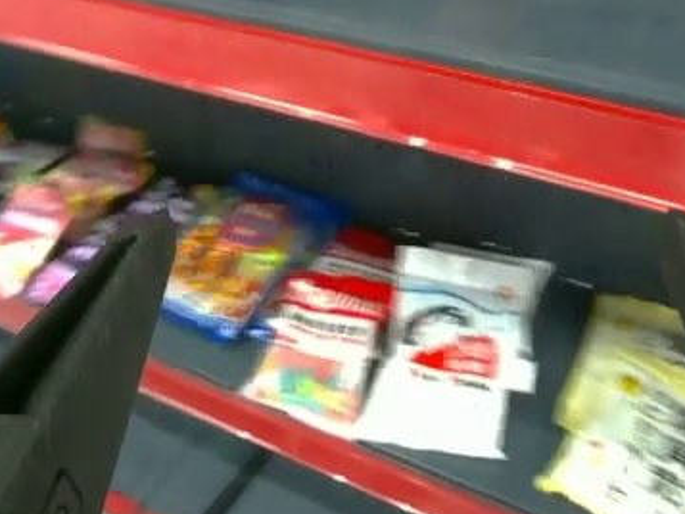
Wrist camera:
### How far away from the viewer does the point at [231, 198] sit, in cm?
82.6 cm

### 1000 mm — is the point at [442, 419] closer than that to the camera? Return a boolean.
True

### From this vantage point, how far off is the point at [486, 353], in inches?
24.7 in

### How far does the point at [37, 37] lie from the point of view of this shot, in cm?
40.1 cm

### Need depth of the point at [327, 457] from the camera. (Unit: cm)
63.1 cm

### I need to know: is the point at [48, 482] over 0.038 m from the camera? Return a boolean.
True

